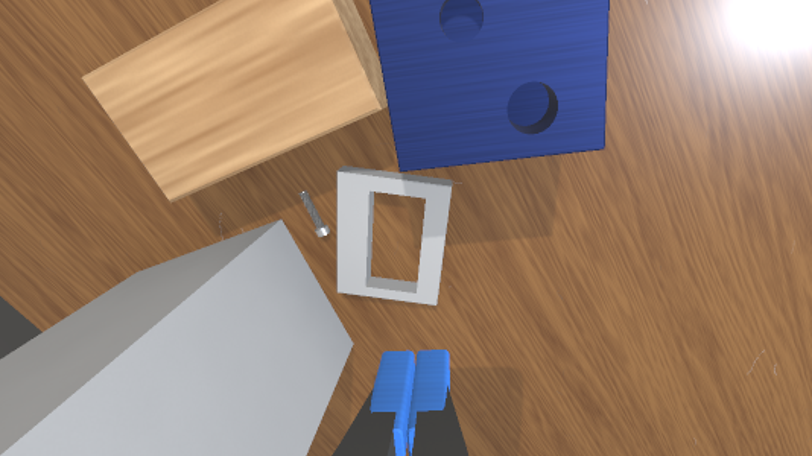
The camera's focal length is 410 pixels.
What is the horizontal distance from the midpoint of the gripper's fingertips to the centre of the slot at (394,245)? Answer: Around 2 cm.
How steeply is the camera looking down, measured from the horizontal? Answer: Around 66 degrees.
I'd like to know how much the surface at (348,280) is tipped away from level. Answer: Around 0 degrees.
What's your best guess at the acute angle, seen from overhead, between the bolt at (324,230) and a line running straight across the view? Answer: Around 68 degrees.
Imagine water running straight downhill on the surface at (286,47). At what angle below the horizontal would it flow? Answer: Around 0 degrees.
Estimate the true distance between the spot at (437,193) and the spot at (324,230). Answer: Around 6 cm.
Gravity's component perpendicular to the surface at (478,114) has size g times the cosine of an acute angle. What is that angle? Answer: Around 0 degrees.
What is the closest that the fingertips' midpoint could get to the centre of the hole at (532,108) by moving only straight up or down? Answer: Around 8 cm.
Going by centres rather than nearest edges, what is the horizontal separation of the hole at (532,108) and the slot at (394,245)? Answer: Around 8 cm.
